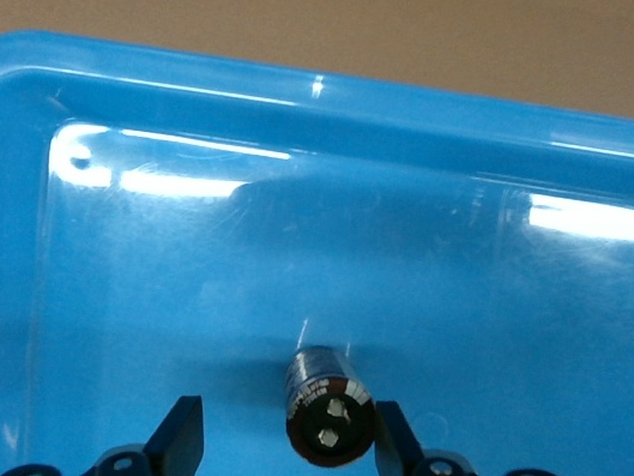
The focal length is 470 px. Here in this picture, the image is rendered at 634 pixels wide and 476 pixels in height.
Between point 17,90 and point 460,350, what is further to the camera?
point 460,350

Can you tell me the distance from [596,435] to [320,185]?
0.532ft

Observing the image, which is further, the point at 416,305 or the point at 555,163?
the point at 416,305

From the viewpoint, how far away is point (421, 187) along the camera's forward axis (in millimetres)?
187

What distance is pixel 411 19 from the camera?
18.3 cm

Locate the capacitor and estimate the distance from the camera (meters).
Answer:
(331,408), 0.150 meters

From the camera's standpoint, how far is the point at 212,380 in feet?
0.636

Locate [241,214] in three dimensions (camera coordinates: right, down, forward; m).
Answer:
(-0.030, -0.009, 0.188)

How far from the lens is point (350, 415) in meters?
0.150

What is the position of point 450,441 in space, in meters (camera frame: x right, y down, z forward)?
(0.058, 0.089, 0.197)

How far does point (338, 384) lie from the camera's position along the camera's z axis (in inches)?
5.95

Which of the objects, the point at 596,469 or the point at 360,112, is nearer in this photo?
the point at 360,112

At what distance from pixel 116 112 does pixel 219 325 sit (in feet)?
0.300

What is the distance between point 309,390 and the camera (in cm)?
15.2

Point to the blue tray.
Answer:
[1, 206]

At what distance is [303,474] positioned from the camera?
19.8 cm

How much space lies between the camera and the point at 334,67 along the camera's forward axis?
18.5 cm

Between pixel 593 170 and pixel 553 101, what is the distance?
34mm

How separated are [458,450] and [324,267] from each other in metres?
0.100
